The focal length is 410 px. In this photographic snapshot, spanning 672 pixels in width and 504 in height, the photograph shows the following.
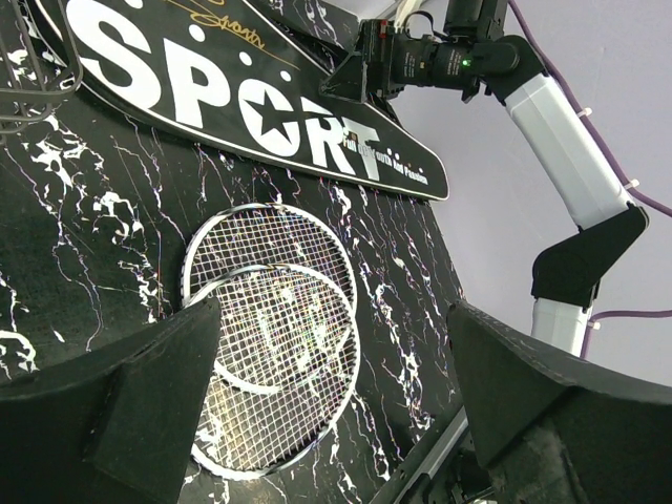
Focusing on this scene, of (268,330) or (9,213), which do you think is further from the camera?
(268,330)

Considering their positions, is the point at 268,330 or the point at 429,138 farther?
the point at 429,138

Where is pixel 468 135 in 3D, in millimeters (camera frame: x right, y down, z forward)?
(254, -232, 790)

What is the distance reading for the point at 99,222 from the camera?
13.01 inches

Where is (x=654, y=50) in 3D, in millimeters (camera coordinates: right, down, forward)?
(475, -307, 608)

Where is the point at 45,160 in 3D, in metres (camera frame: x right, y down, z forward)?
(-0.226, -0.074, 0.314)

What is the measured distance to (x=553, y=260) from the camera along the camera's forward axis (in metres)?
0.452

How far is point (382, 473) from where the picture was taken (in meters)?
0.489

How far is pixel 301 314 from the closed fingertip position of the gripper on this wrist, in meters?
0.314

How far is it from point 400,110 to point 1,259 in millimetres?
751

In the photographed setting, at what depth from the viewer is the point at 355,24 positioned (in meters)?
0.771

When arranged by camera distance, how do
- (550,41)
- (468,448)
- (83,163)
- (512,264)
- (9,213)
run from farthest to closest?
(512,264) → (550,41) → (468,448) → (83,163) → (9,213)

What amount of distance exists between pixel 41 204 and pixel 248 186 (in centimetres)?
20.2

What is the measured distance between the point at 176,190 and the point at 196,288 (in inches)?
3.83

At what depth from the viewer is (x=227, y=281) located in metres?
0.398

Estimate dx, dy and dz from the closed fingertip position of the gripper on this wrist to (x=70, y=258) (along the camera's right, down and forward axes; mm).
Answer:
(-200, -17, 158)

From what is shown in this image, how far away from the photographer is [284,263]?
0.466m

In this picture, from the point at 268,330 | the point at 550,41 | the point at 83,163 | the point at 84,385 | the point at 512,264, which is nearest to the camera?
the point at 84,385

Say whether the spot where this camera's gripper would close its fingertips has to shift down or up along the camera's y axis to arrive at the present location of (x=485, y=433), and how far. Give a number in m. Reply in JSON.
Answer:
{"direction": "down", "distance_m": 0.030}

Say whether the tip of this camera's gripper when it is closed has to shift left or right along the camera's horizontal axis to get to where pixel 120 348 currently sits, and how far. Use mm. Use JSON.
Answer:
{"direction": "left", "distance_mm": 48}

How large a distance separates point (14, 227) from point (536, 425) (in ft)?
1.124

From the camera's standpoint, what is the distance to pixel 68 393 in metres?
0.063

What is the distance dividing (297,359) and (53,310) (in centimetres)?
23.1

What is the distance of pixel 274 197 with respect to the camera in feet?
1.594

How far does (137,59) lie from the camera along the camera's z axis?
37.9 cm

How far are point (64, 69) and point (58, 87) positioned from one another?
1.7cm

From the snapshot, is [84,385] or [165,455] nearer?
[84,385]
